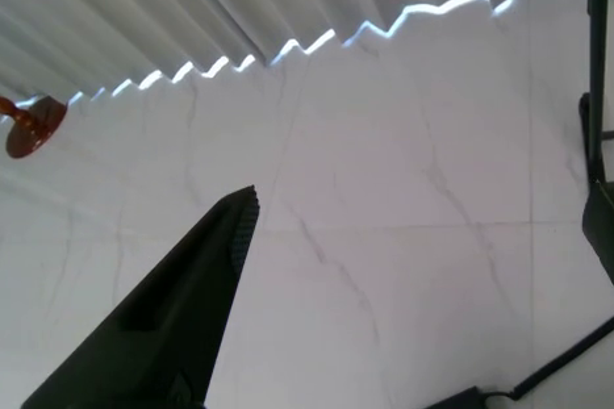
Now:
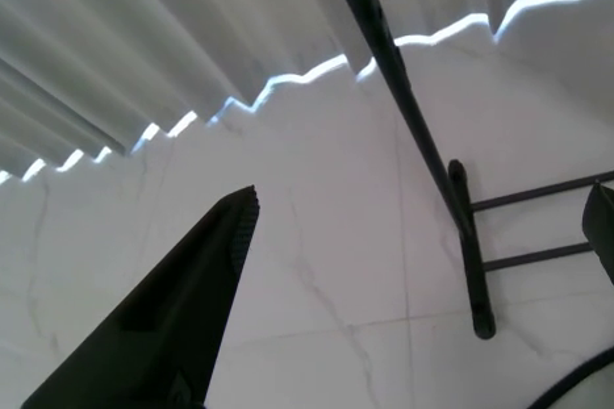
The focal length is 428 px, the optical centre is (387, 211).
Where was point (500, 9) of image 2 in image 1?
out of view
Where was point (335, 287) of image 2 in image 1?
[465, 192]
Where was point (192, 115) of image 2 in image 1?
[329, 34]
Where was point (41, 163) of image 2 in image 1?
[189, 66]
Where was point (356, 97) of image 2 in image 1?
[492, 30]
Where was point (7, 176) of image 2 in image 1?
[159, 76]
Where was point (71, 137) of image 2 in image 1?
[223, 44]
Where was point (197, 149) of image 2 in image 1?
[334, 66]
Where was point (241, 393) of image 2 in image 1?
[377, 267]
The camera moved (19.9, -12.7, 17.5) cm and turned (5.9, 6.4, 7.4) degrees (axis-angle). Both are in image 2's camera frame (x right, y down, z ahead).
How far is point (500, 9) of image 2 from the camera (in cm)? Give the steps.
Match in image 1: out of view, so can't triangulate
Estimated depth ≈ 116.4 cm
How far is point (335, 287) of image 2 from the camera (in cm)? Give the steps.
Match in image 1: (465, 192)
Lens distortion: small
Without the rotation = (465, 192) rotated by (-5.9, -6.4, -7.4) degrees = (416, 229)
Parallax in x = 416 - 335 = 81 px
Pixels from centre = 416 - 387 = 29 px
Depth = (focal length · move right - pixels from centre · move ahead) / parallax = (428 · 19.9 - 29 · 17.5) / 81 = (8517.2 - 507.5) / 81 = 8009.7 / 81 = 98.9 cm
